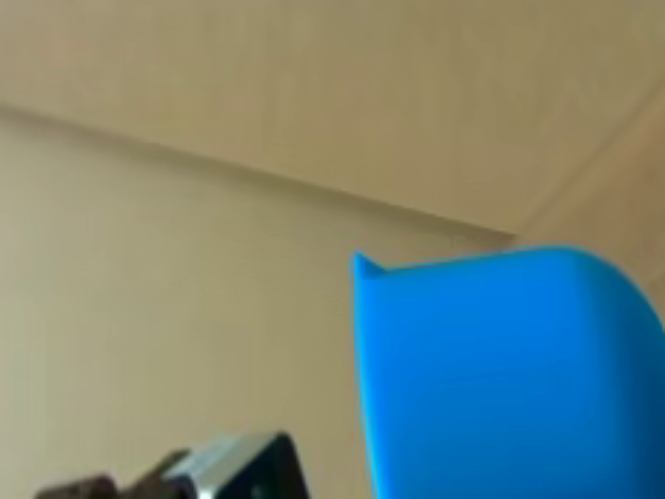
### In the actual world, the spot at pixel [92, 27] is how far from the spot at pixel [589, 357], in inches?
about 28.9 in

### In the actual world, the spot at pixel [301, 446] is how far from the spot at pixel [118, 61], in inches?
about 16.8 in

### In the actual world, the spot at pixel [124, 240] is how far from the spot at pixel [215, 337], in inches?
about 5.3 in

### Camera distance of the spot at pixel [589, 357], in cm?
about 12.0 cm

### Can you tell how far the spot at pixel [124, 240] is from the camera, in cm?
about 100.1 cm

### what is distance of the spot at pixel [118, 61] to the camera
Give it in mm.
about 842 mm

